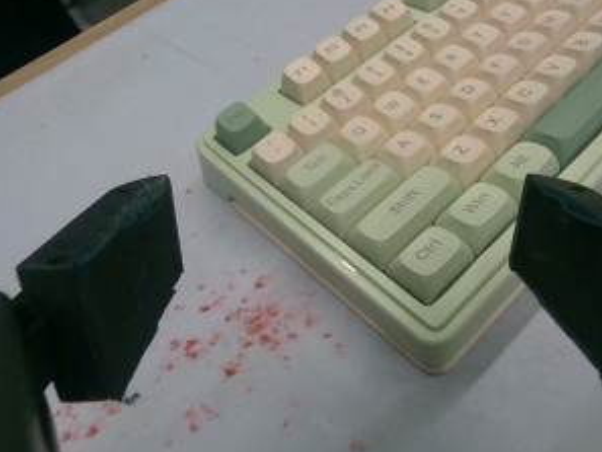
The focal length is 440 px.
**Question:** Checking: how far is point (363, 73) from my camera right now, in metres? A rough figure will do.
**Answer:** About 0.19 metres.

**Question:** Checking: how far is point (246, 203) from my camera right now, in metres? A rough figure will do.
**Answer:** About 0.19 metres.

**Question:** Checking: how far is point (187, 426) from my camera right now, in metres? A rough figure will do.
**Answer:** About 0.15 metres.

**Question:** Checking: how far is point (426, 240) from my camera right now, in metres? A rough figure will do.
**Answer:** About 0.14 metres.

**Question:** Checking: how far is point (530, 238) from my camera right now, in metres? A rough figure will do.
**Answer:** About 0.09 metres.

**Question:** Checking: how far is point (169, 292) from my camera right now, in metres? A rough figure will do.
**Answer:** About 0.10 metres.

